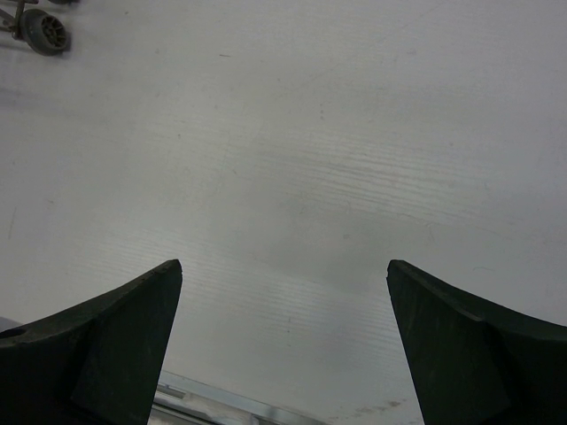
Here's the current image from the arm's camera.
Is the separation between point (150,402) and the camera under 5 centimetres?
no
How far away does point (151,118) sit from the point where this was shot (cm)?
29.8 centimetres
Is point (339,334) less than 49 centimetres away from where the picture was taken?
yes
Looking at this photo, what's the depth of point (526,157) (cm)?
24.9 centimetres
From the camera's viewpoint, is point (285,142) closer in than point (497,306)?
no
